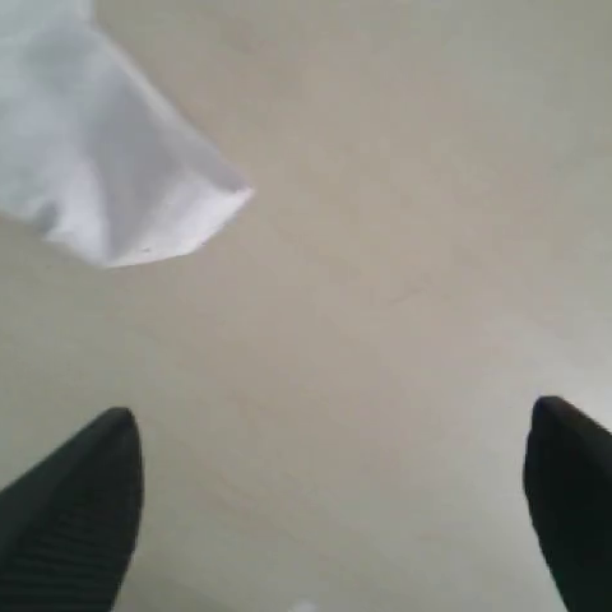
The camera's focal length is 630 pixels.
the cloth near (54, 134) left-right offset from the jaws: Left 3.7 in
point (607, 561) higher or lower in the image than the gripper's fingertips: Lower
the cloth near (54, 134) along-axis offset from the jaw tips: 4.5 in
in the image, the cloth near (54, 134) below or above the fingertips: Above
